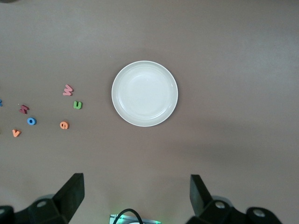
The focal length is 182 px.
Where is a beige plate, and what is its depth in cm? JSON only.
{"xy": [144, 93], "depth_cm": 55.9}
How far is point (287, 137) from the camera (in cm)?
58.4
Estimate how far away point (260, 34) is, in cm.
51.5
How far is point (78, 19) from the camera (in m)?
0.519
